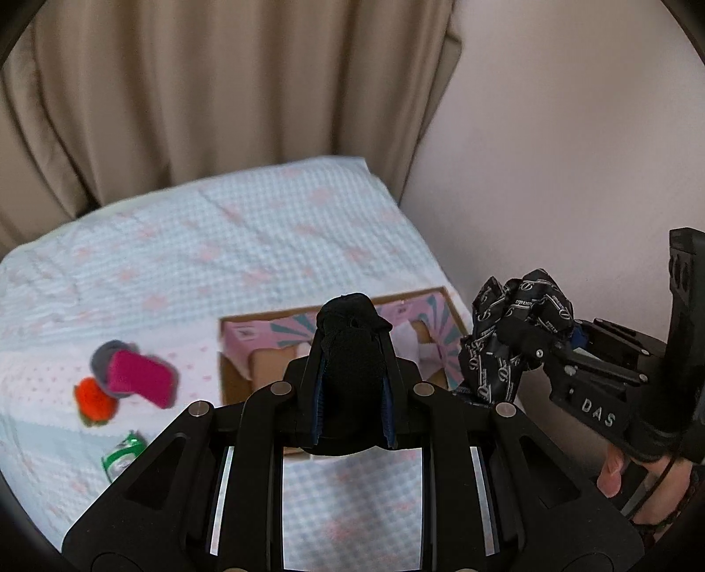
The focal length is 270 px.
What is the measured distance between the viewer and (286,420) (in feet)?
0.216

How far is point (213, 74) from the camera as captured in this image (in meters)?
0.421

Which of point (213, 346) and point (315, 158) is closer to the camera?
point (213, 346)

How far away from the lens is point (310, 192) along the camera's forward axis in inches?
23.33

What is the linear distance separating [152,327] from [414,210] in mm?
832

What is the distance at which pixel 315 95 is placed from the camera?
0.571 metres

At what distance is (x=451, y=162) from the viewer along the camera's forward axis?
2.193ft

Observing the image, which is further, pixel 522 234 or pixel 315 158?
pixel 315 158

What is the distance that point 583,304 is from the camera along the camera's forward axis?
1.255 feet

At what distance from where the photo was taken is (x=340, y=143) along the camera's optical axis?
2.531 ft

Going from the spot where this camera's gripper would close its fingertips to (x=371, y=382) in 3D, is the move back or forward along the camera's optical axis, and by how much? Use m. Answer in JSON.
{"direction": "back", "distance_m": 0.047}

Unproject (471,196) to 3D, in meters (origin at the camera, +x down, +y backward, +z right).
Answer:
(-0.192, -0.633, 0.300)

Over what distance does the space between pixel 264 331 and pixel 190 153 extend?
0.524 m

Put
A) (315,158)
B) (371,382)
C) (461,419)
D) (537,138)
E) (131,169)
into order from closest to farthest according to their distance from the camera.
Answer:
(461,419)
(371,382)
(537,138)
(131,169)
(315,158)

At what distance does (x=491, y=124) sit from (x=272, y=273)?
572mm

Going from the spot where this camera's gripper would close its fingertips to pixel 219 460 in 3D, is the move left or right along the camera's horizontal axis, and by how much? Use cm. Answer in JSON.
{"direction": "left", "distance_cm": 3.9}

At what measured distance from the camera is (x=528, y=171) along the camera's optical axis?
445 millimetres

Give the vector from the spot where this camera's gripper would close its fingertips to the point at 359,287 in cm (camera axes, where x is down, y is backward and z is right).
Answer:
(-0.6, -36.4, 1.1)

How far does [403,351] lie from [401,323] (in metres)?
0.047

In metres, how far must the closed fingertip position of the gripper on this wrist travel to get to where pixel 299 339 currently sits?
0.281

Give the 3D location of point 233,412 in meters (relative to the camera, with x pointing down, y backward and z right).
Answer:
(0.043, -0.068, -0.036)

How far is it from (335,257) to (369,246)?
0.075 meters

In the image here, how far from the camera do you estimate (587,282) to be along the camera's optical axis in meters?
0.369

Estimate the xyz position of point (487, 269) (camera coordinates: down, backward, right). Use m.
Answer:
(-0.007, -0.629, 0.336)

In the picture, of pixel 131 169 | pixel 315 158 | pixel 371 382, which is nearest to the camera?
pixel 371 382

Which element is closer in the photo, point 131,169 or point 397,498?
point 397,498

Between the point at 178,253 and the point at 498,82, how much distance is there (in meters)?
0.768
